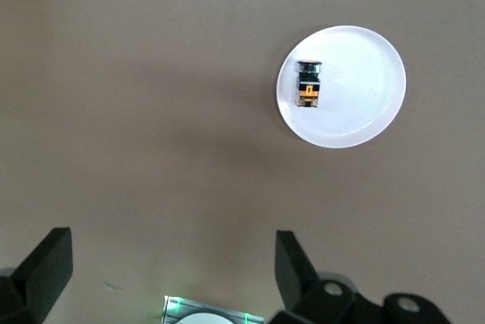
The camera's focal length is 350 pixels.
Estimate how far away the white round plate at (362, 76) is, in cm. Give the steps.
Actual size ≈ 18.4 cm
Edges: (277, 87), (405, 87)
Size in pixels = 405 - 277 = 128 px
Distance = focal length × actual size / size in pixels = 350 × 18.4 / 128 = 50.3 cm
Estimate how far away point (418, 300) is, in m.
0.097
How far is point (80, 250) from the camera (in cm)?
66.7
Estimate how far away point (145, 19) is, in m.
0.537
